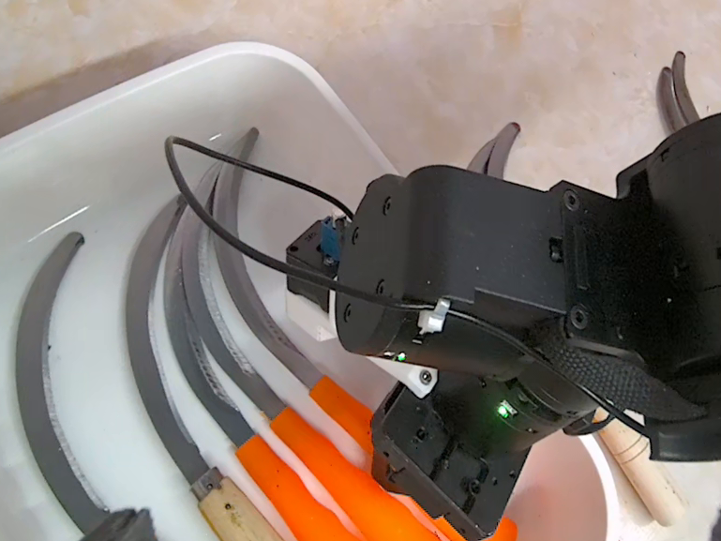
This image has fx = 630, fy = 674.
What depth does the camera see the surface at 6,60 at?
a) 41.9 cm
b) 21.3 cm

a)

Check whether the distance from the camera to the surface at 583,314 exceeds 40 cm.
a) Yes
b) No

b)

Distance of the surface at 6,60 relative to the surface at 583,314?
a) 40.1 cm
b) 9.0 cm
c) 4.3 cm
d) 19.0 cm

a)

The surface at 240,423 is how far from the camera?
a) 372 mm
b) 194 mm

a)

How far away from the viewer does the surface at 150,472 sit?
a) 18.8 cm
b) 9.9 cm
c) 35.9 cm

c)

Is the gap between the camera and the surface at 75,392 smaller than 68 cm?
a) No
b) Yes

b)

